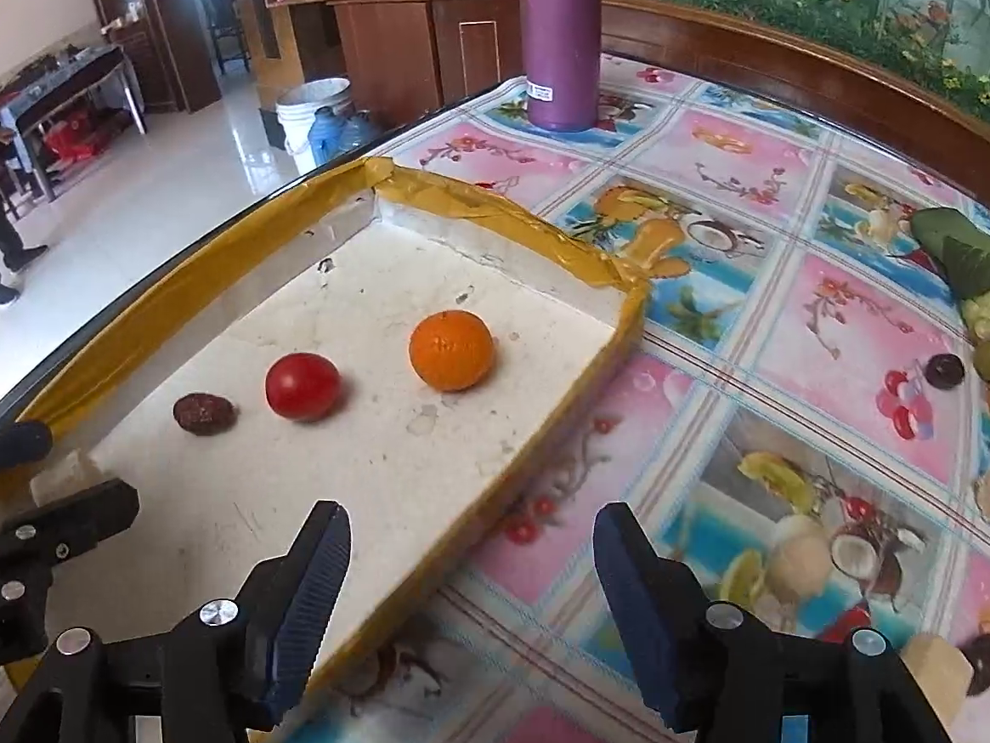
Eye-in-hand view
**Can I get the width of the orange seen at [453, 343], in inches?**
That'd be about 1.4 inches.

